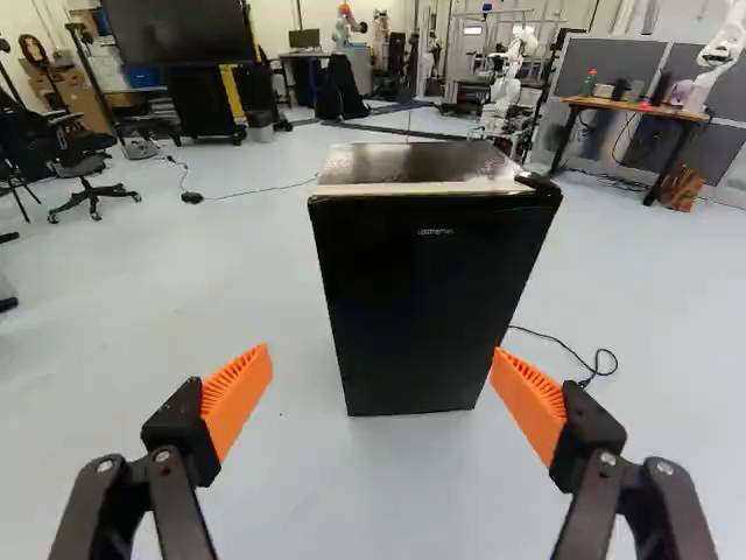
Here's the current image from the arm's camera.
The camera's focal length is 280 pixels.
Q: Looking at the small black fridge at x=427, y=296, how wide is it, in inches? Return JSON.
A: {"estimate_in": 18.3}
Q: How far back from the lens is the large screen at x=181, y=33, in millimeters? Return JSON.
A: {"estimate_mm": 2985}
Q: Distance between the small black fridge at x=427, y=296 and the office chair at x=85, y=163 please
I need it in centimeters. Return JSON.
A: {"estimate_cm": 296.1}
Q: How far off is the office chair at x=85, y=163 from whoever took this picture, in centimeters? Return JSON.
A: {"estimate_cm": 207.0}
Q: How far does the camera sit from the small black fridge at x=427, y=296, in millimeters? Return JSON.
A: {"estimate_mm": 654}
